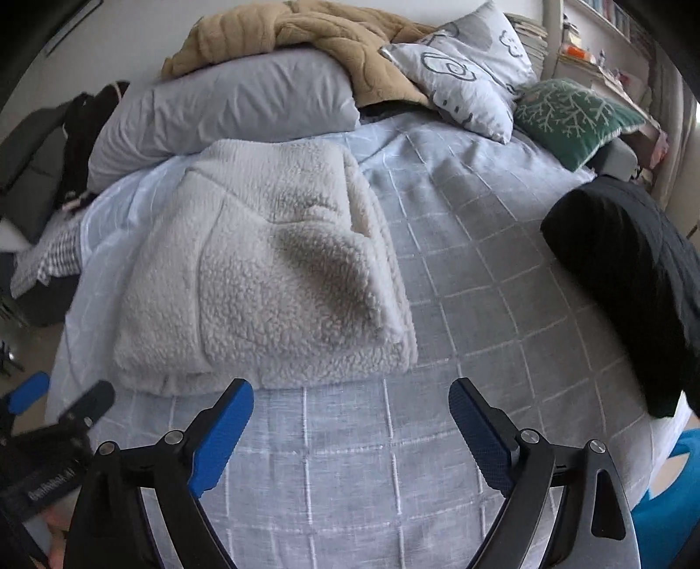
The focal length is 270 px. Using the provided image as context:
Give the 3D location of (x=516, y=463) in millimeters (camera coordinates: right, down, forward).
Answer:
(50, 48, 59)

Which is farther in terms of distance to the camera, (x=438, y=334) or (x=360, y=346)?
(x=438, y=334)

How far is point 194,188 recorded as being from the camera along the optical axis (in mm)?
264

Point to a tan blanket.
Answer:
[306,39]

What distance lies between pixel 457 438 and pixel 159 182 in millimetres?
706

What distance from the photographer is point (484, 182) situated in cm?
35.3

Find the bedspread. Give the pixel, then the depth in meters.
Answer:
[481,280], 0.276 meters

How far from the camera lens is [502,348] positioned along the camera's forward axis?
0.763 ft

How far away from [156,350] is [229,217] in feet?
0.47

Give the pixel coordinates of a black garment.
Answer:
[625, 280]

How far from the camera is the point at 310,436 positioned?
0.666 feet

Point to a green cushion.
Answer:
(573,114)

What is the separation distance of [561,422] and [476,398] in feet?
0.65

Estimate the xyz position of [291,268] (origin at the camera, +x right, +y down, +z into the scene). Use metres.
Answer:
(-0.044, -0.027, 0.196)

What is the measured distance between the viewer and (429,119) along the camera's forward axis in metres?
0.52

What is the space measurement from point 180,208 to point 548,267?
43.0 centimetres

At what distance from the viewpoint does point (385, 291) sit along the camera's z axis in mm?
171

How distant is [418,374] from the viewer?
0.754 ft

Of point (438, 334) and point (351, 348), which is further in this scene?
point (438, 334)

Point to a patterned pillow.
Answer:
(468, 74)

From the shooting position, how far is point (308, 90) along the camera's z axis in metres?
0.41
